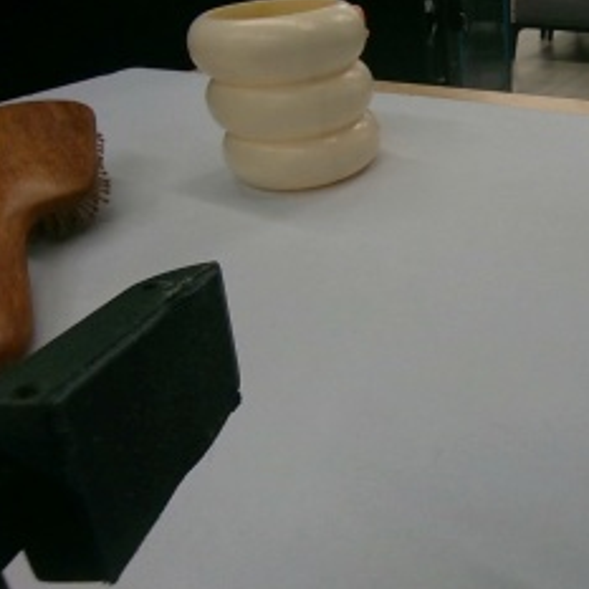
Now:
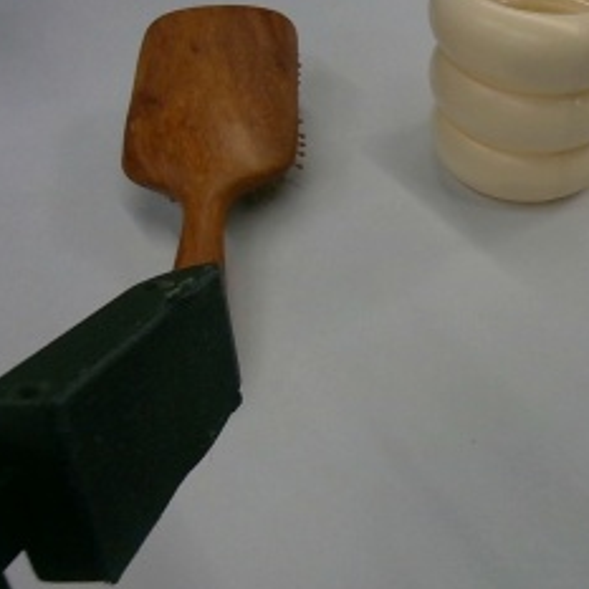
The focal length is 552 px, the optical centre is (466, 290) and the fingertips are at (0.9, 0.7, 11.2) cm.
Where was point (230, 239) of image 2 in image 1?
[34, 262]
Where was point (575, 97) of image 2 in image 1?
[320, 82]
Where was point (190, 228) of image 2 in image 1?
out of view
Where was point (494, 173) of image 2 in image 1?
[281, 166]
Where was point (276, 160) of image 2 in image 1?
[76, 184]
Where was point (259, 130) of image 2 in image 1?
[56, 166]
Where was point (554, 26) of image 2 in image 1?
[283, 24]
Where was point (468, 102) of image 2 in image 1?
[243, 109]
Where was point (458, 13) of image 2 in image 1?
[210, 37]
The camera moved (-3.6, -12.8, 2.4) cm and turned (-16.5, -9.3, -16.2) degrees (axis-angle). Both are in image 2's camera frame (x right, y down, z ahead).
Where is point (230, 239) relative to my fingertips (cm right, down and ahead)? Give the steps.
Same point in image 1: (34, 262)
Lens distortion: small
With the camera's turn undone = (34, 262) rotated by (16.5, 9.3, 16.2) degrees = (179, 1)
Shift in y = 1 - 239 = -238 px
Pixels from centre = 1 - 290 = -289 px
Depth = (focal length · move down - pixels from centre · move ahead) / shift = (552 · (-12.8) - (-289) · 2.4) / (-238) = (-7065.6 - (-693.6)) / (-238) = -6372 / (-238) = 26.8 cm
Right of the camera = (x - centre x) · depth / focal length = (230 - 466) · 26.8 / 552 = -11.5 cm
Down from the camera = (y - centre y) · depth / focal length = (239 - 290) · 26.8 / 552 = -2.5 cm
From the fingertips = (right, down, depth) - fingertips = (-11.5, -2.5, 26.8) - (0.9, 0.7, 11.2) = (-12.4, -3.2, 15.6) cm
If I closed now, would that point be between the fingertips? no
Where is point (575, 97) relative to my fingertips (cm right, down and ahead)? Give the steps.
Same point in image 1: (320, 82)
Lens distortion: small
With the camera's turn undone = (320, 82) rotated by (16.5, 9.3, 16.2) degrees = (492, -146)
Shift in y = -146 - 97 = -243 px
Pixels from centre = -146 - 290 = -436 px
Depth = (focal length · move down - pixels from centre · move ahead) / shift = (552 · (-12.8) - (-436) · 2.4) / (-243) = (-7065.6 - (-1046.4)) / (-243) = -6019.2 / (-243) = 24.8 cm
Right of the camera = (x - centre x) · depth / focal length = (575 - 466) · 24.8 / 552 = 4.9 cm
Down from the camera = (y - centre y) · depth / focal length = (97 - 290) · 24.8 / 552 = -8.7 cm
From the fingertips = (right, down, depth) - fingertips = (4.9, -8.7, 24.8) - (0.9, 0.7, 11.2) = (4.0, -9.4, 13.6) cm
If I closed now, would that point be between the fingertips? no
